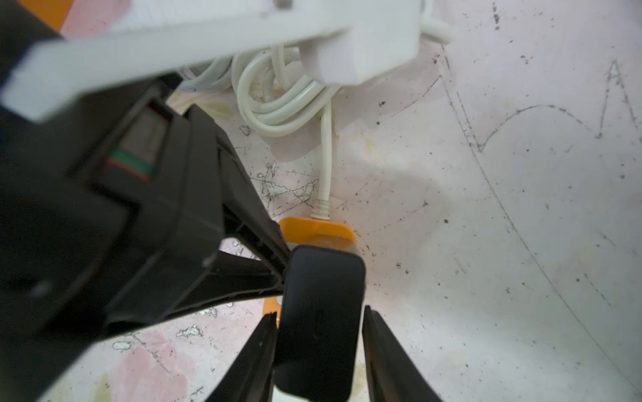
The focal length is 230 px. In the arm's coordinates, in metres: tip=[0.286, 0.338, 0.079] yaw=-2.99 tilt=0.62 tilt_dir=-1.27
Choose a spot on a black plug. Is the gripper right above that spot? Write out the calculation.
Black plug: pixel (319, 320)
Where the gripper would land: (319, 325)
Error right in the picture ≈ 0.002 m
Error up in the picture ≈ 0.007 m
Picture right, in the arm's axes = (cos(yaw), sin(yaw)) = (cos(-2.99), sin(-2.99)) = (-0.989, -0.151)
Picture up, in the arm's axes = (-sin(yaw), cos(yaw)) = (0.151, -0.989)
Move = error right · picture right + error up · picture up = 0.002 · (-0.989, -0.151) + 0.007 · (0.151, -0.989) = (-0.001, -0.007) m
New position = tip + move = (0.286, 0.338) + (-0.001, -0.007) = (0.285, 0.331) m
Distance to move = √((-0.001)² + (-0.007)²) = 0.007 m
Lined up (within 0.02 m)? 0.007 < 0.02, so yes
